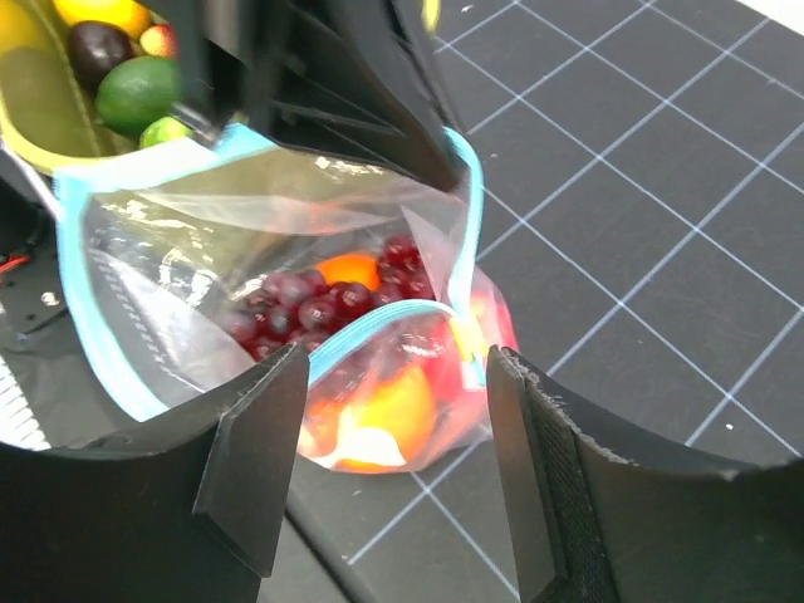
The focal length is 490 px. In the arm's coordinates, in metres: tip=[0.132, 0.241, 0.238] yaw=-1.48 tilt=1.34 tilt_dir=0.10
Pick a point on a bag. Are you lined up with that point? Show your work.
Bag: pixel (207, 229)
Spot straight below the gripper: (409, 462)
Error right in the image ≈ -0.099 m
Error up in the image ≈ 0.093 m
Image right, in the arm's axes = (cos(yaw), sin(yaw)) = (cos(-1.48), sin(-1.48)) = (0.091, -0.996)
Image up, in the arm's axes = (-sin(yaw), cos(yaw)) = (0.996, 0.091)
Move = error right × image right + error up × image up = -0.099 × (0.091, -0.996) + 0.093 × (0.996, 0.091) = (0.084, 0.107) m
Target = tip + move = (0.132, 0.241) + (0.084, 0.107) = (0.216, 0.348) m
Distance to move = √(0.084² + 0.107²) = 0.136 m
Lined up (within 0.02 m)? 0.136 ≥ 0.02, so no
